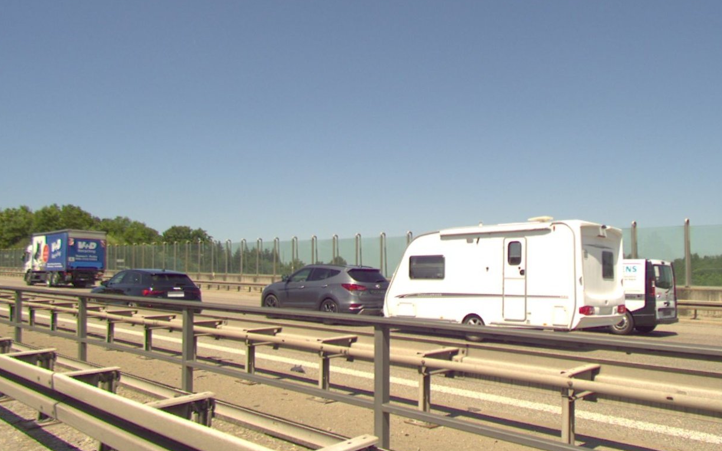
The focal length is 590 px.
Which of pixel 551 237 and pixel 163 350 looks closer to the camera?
pixel 163 350

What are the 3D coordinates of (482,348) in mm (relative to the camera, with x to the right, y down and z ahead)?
(2437, 2406, 11568)

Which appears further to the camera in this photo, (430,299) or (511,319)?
(430,299)

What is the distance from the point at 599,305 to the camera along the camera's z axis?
1046cm

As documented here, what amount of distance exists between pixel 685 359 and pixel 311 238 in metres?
28.0

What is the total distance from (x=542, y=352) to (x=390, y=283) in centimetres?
470

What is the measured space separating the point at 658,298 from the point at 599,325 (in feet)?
3.89

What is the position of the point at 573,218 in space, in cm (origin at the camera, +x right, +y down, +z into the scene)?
(409, -13, 1105)

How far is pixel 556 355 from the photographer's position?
10671mm

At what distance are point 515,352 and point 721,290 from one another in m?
4.07

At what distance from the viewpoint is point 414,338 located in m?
13.3

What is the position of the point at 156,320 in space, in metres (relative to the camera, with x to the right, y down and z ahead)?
(-2.97, 1.35, 8.83)

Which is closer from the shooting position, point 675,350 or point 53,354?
point 53,354

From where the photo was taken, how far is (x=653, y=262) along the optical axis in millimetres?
9806

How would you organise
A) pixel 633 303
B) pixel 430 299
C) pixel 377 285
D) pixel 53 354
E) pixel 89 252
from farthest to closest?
pixel 89 252
pixel 377 285
pixel 430 299
pixel 633 303
pixel 53 354

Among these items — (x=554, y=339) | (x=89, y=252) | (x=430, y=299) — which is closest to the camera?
(x=554, y=339)

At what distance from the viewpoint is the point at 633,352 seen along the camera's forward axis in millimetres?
11201

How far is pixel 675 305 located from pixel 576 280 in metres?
1.82

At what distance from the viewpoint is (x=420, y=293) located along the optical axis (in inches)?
557

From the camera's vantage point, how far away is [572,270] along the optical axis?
35.7ft

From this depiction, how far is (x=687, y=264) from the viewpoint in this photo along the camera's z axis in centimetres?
940

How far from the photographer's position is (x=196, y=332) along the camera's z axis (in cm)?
747

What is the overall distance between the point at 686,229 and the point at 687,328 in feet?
5.28
